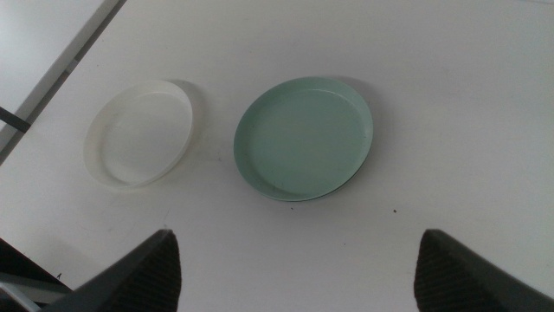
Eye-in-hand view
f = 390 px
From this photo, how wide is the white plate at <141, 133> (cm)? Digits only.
18.5

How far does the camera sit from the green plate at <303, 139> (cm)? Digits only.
52.6

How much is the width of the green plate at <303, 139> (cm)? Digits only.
18.4

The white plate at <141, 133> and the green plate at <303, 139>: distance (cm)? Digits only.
26.6

